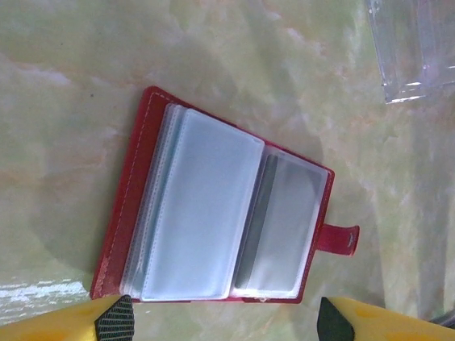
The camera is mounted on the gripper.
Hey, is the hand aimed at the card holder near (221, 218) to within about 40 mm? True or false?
True.
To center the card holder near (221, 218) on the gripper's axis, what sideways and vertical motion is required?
0.2 cm left; 2.3 cm down.
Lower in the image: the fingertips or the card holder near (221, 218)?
The fingertips.
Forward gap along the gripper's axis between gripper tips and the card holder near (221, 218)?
7.5 cm.
